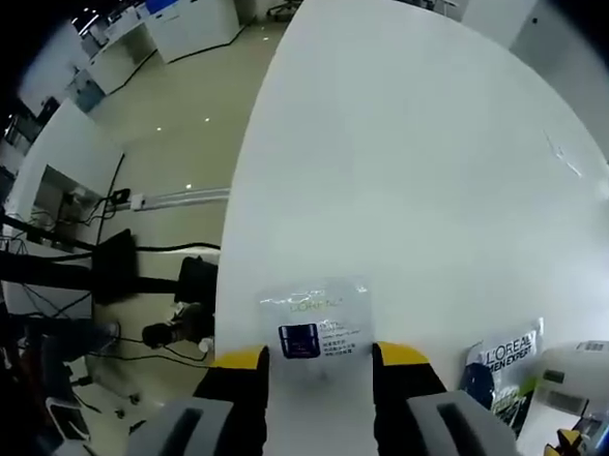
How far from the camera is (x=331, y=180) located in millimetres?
139

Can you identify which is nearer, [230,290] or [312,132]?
[230,290]

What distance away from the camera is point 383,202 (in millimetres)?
133

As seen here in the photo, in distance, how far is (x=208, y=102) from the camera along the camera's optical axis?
1.182m

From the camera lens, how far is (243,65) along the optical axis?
1287 millimetres

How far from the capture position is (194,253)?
0.893 m

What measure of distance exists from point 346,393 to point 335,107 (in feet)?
0.675

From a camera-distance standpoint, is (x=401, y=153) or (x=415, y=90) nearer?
(x=401, y=153)

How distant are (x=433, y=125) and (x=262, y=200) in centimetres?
15.6

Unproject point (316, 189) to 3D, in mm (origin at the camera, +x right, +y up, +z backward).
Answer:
(7, 24, -137)

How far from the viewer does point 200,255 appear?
2.914 ft

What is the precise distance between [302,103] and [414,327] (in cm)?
18.4

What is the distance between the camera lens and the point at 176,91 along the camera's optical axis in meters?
1.283

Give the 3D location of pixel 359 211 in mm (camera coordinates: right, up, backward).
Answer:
(34, 10, -132)

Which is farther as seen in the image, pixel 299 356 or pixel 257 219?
pixel 257 219

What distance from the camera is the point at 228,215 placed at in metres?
0.136

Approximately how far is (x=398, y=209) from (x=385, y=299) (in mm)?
57

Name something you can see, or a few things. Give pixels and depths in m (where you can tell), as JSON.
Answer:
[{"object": "Men Expert sachet", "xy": [509, 368]}, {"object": "white table", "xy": [421, 172], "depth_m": 0.138}, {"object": "white bottle", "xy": [586, 373]}]
